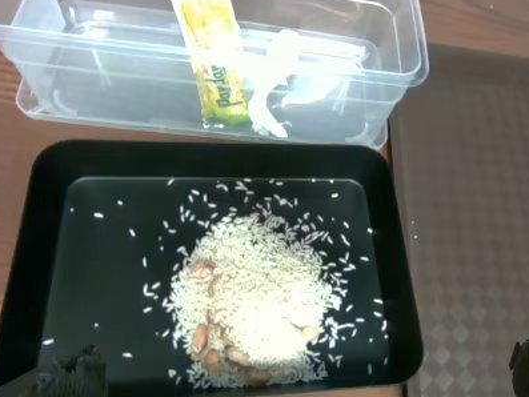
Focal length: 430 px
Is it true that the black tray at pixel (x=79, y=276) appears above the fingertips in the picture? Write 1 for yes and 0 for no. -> 1
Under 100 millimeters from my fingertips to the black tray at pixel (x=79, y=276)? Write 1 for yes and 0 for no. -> 0
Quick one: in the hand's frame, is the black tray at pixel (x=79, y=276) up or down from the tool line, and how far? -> down 111 millimeters
